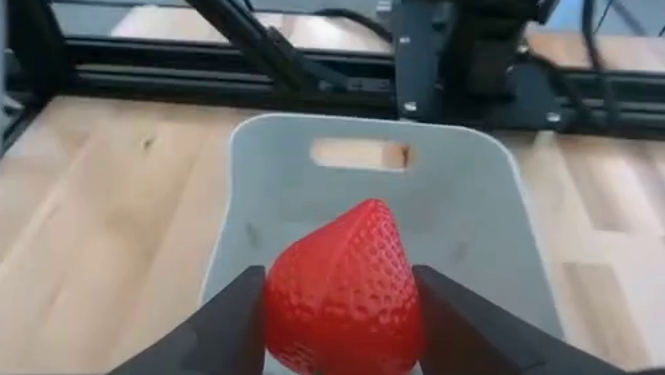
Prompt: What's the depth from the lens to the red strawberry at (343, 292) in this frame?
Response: Approximately 87 mm.

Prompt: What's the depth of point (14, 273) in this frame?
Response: Approximately 244 mm.

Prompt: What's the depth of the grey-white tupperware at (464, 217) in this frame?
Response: Approximately 255 mm.

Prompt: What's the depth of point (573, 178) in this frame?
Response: Approximately 329 mm.

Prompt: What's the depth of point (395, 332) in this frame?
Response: Approximately 88 mm.

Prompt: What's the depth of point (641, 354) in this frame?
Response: Approximately 233 mm.

